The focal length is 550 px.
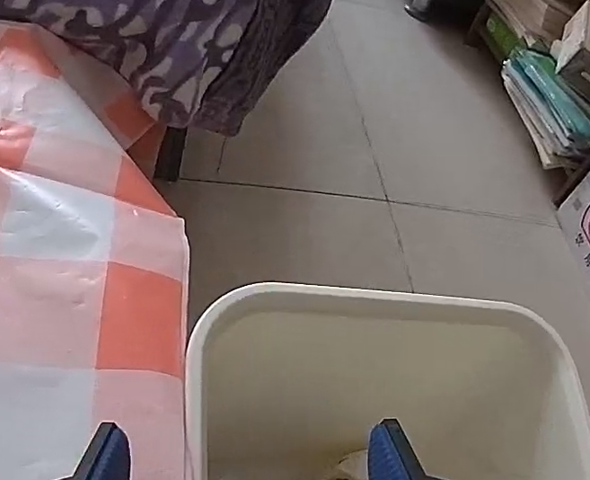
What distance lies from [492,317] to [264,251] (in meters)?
0.36

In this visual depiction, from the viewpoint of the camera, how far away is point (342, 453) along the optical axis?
1.361 ft

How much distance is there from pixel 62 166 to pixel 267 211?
0.38 metres

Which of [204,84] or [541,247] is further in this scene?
[541,247]

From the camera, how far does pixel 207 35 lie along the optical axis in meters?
0.43

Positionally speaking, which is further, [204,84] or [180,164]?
[180,164]

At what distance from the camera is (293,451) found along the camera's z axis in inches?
15.60

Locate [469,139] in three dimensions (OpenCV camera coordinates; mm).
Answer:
(299, -175, 908)

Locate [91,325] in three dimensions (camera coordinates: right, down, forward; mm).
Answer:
(-89, 37, 228)

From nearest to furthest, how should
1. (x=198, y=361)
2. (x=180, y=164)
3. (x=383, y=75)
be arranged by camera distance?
(x=198, y=361)
(x=180, y=164)
(x=383, y=75)

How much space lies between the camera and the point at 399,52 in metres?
1.03

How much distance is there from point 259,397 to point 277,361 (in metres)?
0.04

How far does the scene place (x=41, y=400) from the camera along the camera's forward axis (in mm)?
202

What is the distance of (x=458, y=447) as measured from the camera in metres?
0.38

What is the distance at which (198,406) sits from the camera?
0.22 meters

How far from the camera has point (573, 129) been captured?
2.554 ft

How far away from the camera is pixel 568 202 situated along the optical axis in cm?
81.9

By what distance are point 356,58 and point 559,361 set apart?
778 millimetres

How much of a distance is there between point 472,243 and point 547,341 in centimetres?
45.2

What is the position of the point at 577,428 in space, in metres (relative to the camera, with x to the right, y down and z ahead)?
(0.165, 0.102, 0.275)

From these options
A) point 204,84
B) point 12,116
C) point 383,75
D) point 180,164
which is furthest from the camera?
point 383,75

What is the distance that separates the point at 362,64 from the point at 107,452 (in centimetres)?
95.3

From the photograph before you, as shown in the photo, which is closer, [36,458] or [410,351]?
[36,458]
